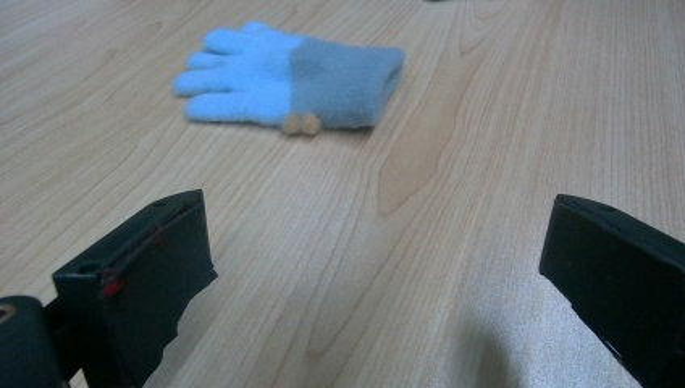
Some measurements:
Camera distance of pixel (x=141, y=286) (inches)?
The depth is 2.6 in.
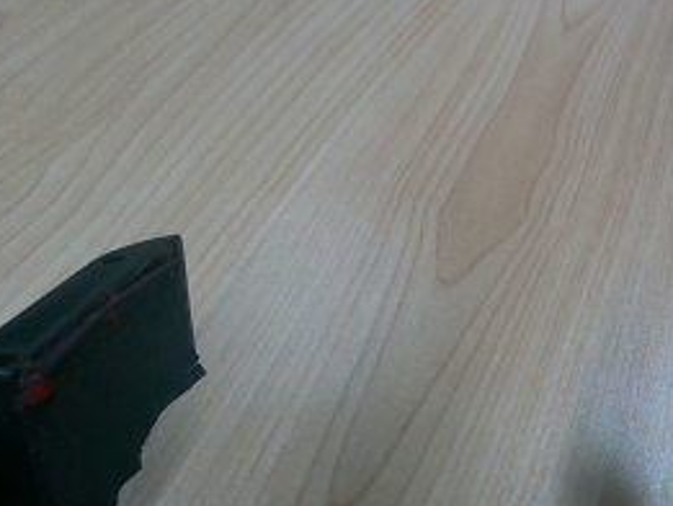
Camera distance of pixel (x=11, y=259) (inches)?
The depth is 6.4 in.
